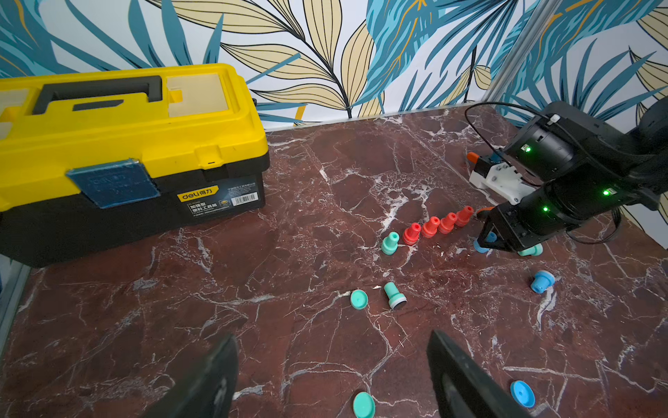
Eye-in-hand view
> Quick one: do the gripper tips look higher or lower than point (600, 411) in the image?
Higher
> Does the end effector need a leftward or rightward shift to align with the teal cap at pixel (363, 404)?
Right
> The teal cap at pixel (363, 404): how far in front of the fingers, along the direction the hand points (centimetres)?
9.2cm
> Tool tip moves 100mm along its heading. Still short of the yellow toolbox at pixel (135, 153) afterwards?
Yes
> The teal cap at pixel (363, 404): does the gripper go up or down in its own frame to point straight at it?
Down
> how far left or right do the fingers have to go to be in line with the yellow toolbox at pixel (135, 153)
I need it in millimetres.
226mm left
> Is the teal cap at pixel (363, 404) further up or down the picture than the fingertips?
Down
